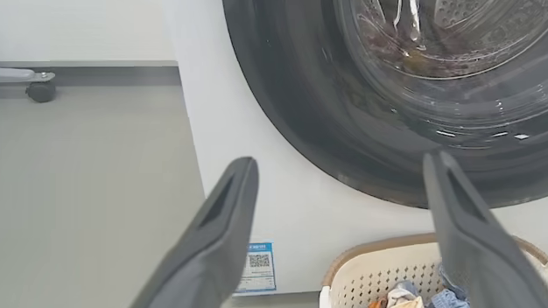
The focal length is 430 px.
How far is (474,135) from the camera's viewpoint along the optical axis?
0.42m

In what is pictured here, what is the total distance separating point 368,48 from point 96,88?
0.91 m

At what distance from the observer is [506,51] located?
0.42 meters

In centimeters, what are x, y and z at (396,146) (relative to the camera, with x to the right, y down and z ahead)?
(12.3, -0.7, 42.0)

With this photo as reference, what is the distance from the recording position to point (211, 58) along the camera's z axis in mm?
388

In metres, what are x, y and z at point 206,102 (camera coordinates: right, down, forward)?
(-0.064, -0.049, 0.420)

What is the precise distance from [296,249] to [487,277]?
484 millimetres

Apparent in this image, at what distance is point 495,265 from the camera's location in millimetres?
75

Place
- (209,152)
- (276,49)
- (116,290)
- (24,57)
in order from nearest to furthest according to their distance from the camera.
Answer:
(276,49)
(209,152)
(116,290)
(24,57)

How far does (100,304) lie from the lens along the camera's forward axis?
64.9cm

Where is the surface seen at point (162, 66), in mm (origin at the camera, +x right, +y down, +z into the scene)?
(-278, -219, 1104)

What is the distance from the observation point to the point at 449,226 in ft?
0.29

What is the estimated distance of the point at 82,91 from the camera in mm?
1120

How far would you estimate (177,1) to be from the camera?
0.36 m

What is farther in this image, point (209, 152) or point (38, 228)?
point (38, 228)

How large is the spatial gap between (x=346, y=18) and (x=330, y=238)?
0.28 metres

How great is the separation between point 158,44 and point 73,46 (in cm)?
20.0

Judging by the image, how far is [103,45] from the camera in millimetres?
1060

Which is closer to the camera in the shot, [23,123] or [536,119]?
[536,119]

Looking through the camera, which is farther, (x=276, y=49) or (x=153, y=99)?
(x=153, y=99)

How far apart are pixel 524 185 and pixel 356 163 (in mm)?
185

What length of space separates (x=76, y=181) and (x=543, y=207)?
788 millimetres

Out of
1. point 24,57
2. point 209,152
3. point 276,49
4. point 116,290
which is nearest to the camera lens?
point 276,49
